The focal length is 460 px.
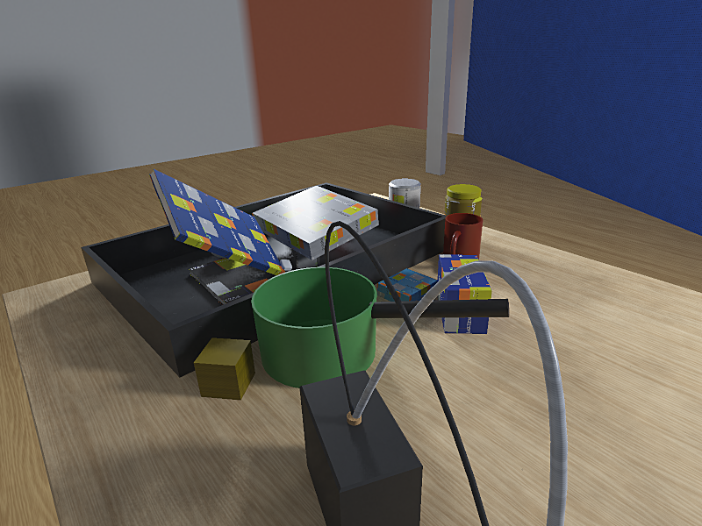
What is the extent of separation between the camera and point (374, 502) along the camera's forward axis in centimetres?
34.9

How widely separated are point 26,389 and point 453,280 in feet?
2.010

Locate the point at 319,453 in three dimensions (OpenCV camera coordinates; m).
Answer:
(-0.026, 0.161, 0.388)

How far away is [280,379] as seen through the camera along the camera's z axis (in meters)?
0.604

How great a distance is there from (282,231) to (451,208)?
35.2cm

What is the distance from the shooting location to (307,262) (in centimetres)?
91.4

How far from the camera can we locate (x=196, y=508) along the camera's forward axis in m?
0.444

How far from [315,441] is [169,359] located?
1.050ft

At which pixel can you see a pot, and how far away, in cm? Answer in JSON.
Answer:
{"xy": [311, 308], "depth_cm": 72.8}

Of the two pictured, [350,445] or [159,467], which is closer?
[350,445]

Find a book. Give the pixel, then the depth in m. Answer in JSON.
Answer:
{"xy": [213, 224], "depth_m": 0.770}

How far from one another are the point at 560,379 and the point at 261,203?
37.96 inches

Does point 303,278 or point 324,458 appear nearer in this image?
point 324,458

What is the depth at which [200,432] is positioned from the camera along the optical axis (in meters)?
0.532

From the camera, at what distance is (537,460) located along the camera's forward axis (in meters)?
0.482

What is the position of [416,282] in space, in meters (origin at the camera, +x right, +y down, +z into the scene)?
(0.113, 0.034, 0.797)

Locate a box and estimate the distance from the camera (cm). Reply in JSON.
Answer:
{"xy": [313, 219], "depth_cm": 91.8}

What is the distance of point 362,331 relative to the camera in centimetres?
58.9

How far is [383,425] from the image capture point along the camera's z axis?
0.387 m

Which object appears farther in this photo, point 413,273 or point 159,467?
point 413,273
